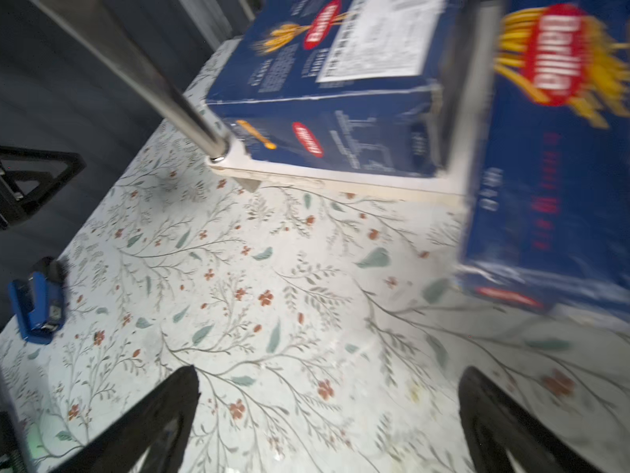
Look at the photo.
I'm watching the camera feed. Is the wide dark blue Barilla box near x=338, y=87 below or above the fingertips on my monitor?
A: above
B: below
A
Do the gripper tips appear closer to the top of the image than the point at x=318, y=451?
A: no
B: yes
B
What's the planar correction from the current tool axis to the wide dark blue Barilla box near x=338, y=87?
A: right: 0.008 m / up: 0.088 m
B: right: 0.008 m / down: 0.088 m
A
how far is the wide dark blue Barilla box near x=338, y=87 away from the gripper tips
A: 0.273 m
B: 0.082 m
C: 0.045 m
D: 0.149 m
D
